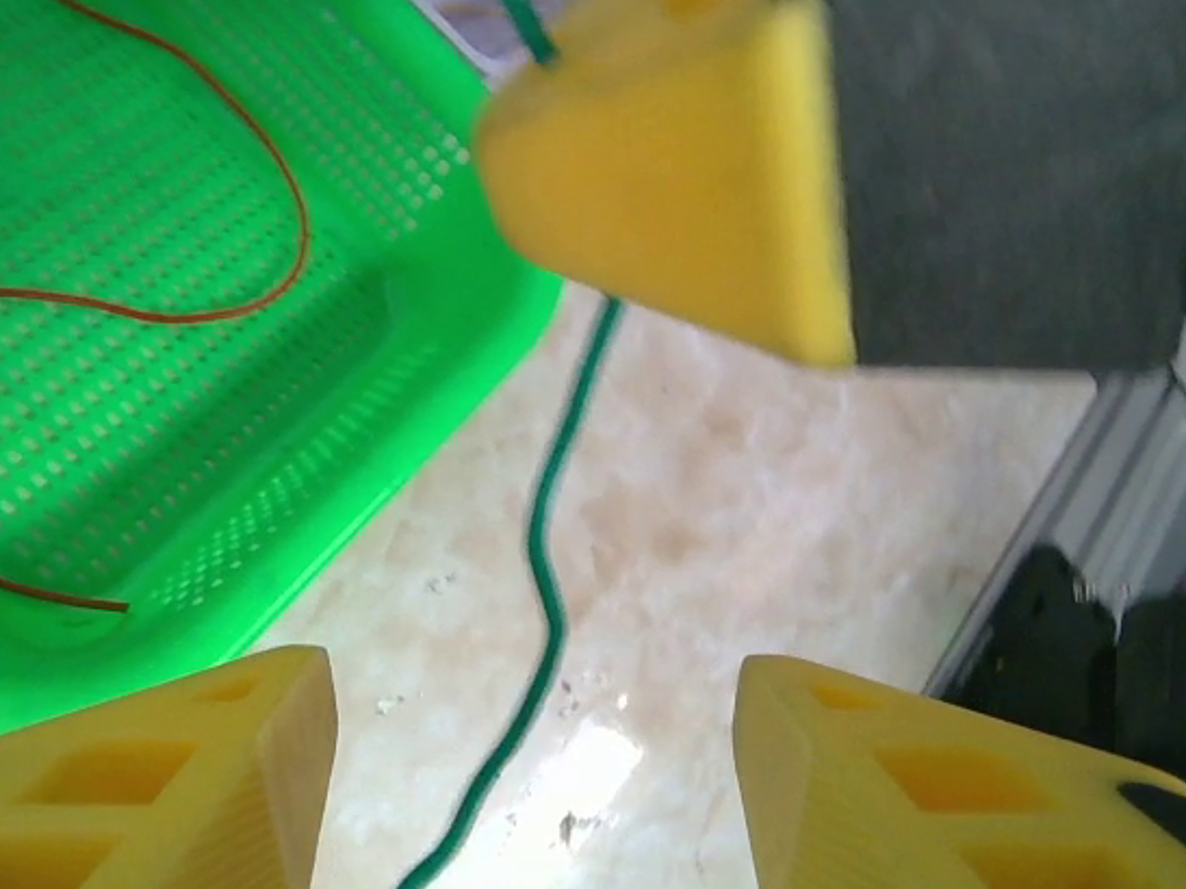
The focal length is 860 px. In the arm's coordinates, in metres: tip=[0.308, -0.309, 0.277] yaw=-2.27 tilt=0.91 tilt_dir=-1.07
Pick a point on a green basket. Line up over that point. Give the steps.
Green basket: at (176, 471)
Going straight down, the gripper lands at: (239, 702)
Offset right in the picture: about -0.034 m
Offset up in the picture: about 0.082 m
Picture right, in the arm's axes = (cos(yaw), sin(yaw)) = (cos(-2.27), sin(-2.27)) = (-0.644, -0.765)
Picture up, in the arm's axes = (-sin(yaw), cos(yaw)) = (0.765, -0.644)
Move = offset right * picture right + offset up * picture up = -0.034 * (-0.644, -0.765) + 0.082 * (0.765, -0.644) = (0.085, -0.027) m
New position = tip + move = (0.308, -0.309) + (0.085, -0.027) = (0.393, -0.336) m
Distance to move = sqrt(0.085^2 + (-0.027)^2) = 0.089 m
Already lined up (within 0.02 m)? 0.089 >= 0.02, so no
